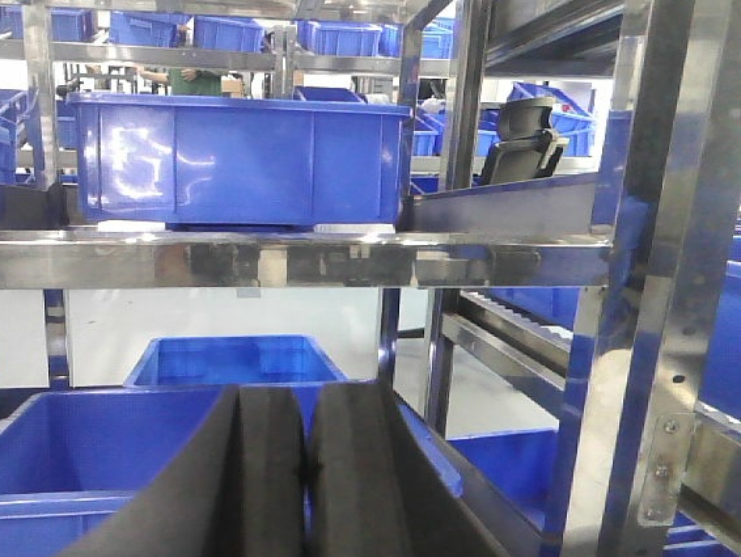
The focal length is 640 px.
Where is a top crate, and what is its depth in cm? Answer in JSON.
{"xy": [245, 159], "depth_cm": 86.9}
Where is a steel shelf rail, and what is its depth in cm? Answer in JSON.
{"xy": [232, 256], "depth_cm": 49.5}
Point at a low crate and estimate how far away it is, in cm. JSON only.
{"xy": [49, 501], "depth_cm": 53.5}
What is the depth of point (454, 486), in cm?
58.2
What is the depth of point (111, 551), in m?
0.07
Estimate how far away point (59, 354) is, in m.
1.18
